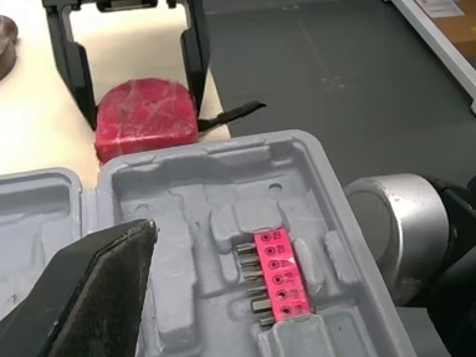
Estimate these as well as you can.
> Could you tell me the width of the pink bit strip @ [285, 286]? Answer in cm.
1.6 cm
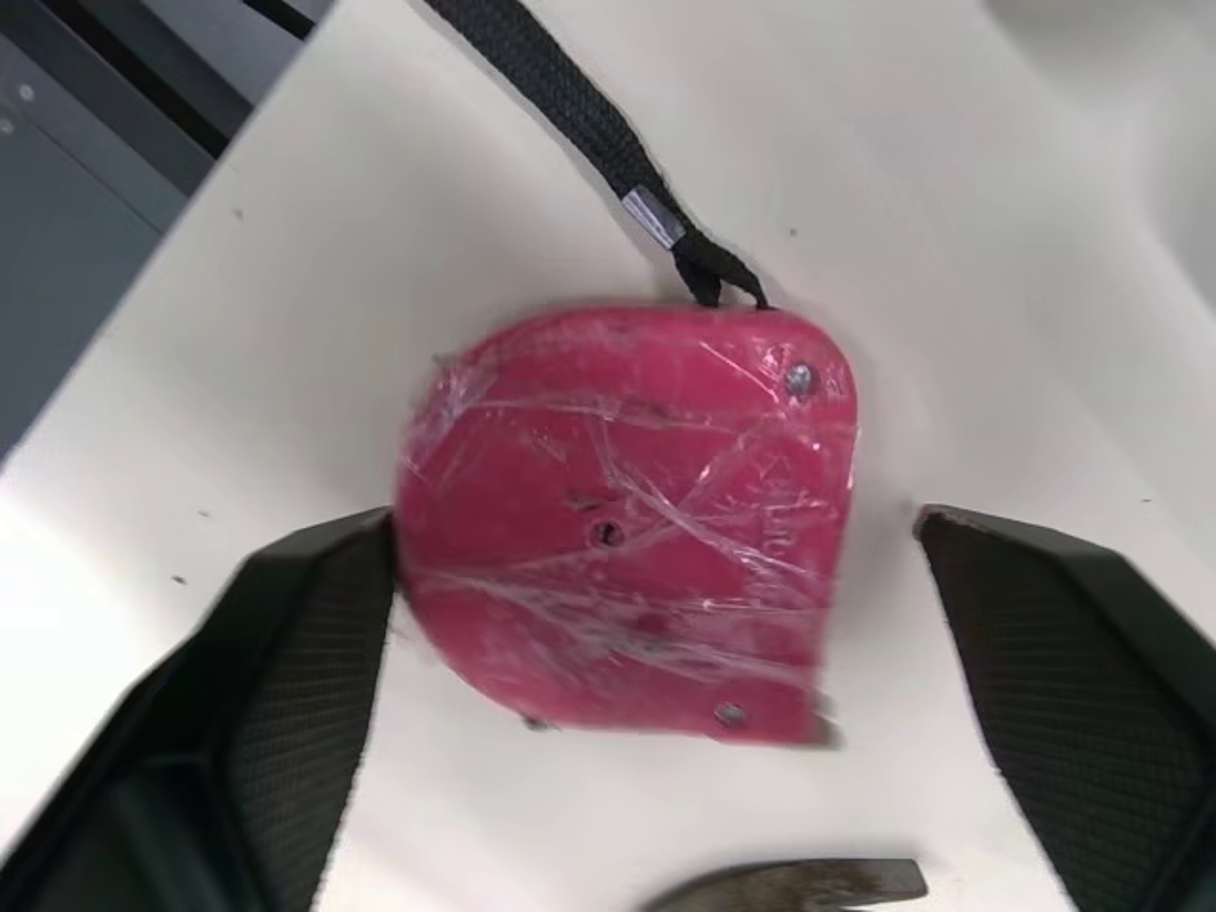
> Could you tell me the width of the pink tape measure @ [627, 525]? Answer in cm.
5.4 cm
